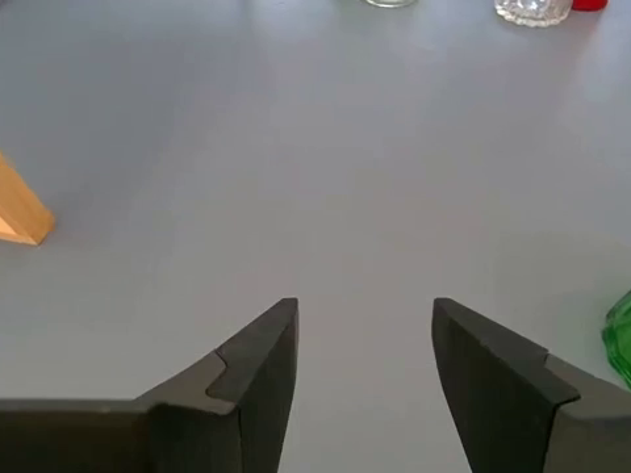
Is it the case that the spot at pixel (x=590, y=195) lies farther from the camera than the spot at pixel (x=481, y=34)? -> nope
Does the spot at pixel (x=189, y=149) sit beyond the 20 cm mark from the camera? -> yep
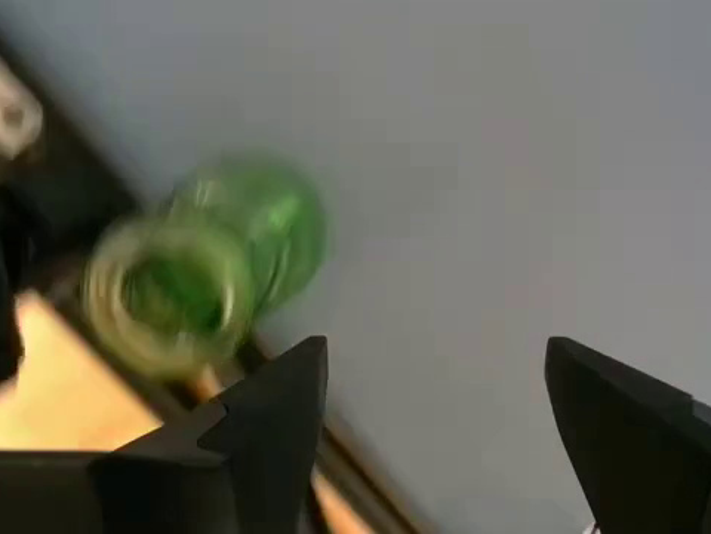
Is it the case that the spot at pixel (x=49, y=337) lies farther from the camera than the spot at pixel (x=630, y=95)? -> yep
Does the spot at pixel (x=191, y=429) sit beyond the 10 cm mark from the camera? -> nope
